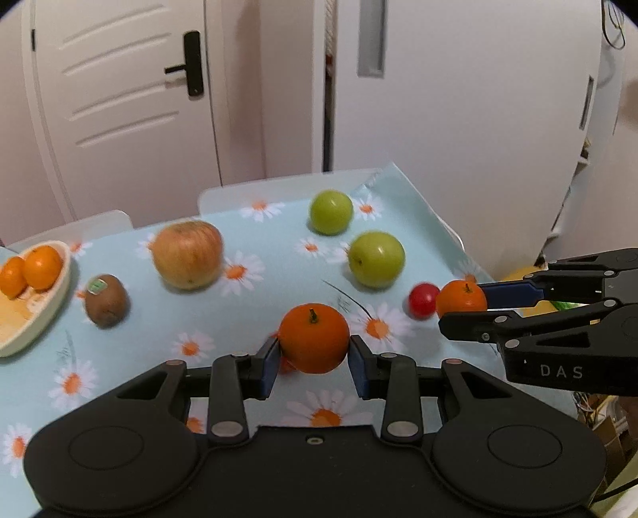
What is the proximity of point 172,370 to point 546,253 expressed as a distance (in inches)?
60.37

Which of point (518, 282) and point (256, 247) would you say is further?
point (256, 247)

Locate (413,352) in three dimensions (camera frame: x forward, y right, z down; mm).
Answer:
(239, 84, 65)

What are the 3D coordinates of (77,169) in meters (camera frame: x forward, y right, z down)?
(0.948, -1.062, -0.476)

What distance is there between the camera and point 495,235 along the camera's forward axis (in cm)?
74.6

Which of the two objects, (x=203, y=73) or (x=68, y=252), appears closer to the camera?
(x=68, y=252)

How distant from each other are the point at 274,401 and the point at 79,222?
381 millimetres

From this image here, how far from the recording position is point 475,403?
0.07m

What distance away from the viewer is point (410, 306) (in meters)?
0.26

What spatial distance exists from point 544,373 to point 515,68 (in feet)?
2.17

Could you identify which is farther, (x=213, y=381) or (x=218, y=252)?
(x=218, y=252)

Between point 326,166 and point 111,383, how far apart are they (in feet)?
1.49

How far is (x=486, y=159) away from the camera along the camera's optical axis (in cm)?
55.4

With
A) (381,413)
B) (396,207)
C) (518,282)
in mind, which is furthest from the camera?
(396,207)

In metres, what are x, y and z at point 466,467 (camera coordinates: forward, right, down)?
(0.044, 0.030, 0.038)

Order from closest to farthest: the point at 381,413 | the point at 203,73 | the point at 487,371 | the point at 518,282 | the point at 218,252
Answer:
the point at 518,282 < the point at 381,413 < the point at 487,371 < the point at 218,252 < the point at 203,73

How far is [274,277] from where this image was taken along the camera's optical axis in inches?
12.07

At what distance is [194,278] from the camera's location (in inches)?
10.53

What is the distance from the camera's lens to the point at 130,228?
367 millimetres

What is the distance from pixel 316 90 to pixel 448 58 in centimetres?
25.6

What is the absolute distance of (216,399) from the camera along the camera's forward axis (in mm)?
73

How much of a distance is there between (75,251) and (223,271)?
0.858ft

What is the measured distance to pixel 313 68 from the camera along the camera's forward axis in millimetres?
361
